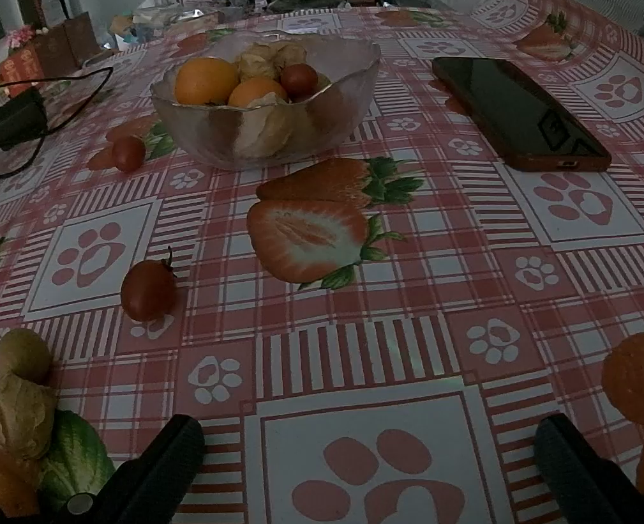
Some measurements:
> What's the distance to the surface at (x=95, y=170) from the camera position (cm)?
23.4
> camera to the surface at (x=80, y=499) distance pls
Use cm.
6.2
> Say which is nearer to the lens: the surface at (x=237, y=404) or the surface at (x=197, y=285).
surface at (x=237, y=404)
> Can you tell how far the surface at (x=433, y=467) is from the camera (cm)?
9.7
> In this picture, how far from the camera is the surface at (x=440, y=27) (cm)?
38.9
> At what distance from the camera does the surface at (x=373, y=405) appear (cm)?
11.2
> Using depth, how far is the surface at (x=373, y=405) from the surface at (x=440, y=27) (cm)?
44.1
